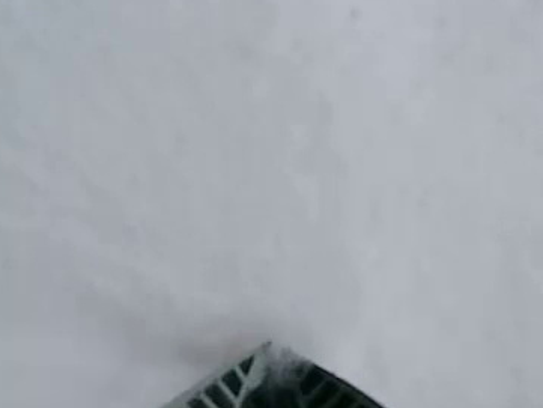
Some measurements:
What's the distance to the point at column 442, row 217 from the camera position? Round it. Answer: around 13 cm
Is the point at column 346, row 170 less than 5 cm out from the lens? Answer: nope
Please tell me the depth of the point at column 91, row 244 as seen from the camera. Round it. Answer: around 13 cm
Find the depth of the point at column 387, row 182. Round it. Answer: around 13 cm
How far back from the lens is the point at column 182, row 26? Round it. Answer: around 12 cm
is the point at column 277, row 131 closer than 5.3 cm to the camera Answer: nope
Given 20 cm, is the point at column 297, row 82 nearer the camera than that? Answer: yep
